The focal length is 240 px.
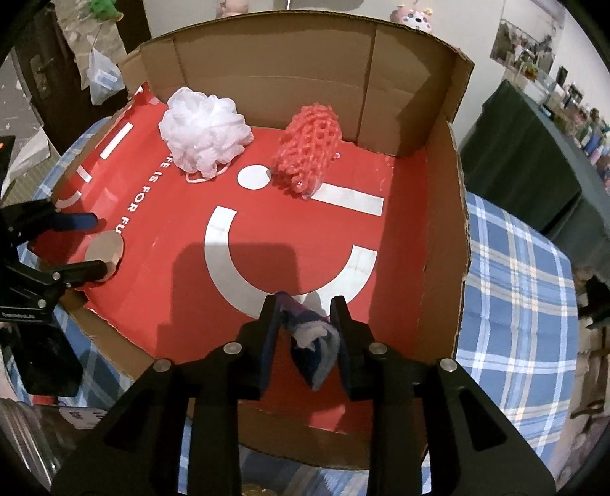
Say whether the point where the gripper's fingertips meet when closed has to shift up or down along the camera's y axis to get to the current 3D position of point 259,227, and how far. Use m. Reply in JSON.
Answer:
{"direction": "up", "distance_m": 0.050}

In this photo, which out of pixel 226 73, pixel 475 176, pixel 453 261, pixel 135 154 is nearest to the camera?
pixel 453 261

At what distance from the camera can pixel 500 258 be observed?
0.575 ft

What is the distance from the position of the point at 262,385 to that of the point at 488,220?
0.262 meters

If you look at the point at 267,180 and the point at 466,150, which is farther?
the point at 466,150

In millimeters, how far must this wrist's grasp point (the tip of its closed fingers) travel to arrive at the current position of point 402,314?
63

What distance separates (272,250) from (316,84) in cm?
15.9

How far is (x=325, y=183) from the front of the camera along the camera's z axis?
0.211 metres

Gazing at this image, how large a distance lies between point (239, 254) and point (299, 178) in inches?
2.91

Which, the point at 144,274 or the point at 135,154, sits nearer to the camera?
the point at 144,274

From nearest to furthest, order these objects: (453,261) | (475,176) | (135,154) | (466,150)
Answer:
(453,261)
(135,154)
(475,176)
(466,150)

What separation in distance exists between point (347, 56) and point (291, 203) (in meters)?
0.142

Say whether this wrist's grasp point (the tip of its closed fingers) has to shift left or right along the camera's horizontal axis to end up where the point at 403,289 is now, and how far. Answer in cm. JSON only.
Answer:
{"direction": "right", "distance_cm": 6.6}

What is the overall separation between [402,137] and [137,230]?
0.276m

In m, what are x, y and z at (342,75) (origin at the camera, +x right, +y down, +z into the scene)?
(0.035, -0.150, 0.170)

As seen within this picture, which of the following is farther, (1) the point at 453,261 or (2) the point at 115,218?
(2) the point at 115,218

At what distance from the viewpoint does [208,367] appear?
0.068 metres

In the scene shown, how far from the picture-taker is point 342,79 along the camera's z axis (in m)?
0.172

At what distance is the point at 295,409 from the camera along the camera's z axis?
0.398 ft

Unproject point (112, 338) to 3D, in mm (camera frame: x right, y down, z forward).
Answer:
(-138, 68, 118)

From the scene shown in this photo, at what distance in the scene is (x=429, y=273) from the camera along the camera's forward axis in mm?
126

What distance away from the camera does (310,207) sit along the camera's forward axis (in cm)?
19.9

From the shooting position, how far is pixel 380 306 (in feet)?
0.501

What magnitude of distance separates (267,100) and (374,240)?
0.180 meters

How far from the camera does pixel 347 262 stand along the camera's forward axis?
0.571 ft

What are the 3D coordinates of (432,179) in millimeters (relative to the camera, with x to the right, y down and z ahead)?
(102, -51, 160)

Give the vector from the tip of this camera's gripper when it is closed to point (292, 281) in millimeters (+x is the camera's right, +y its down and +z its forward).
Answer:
(-9, -9, 37)
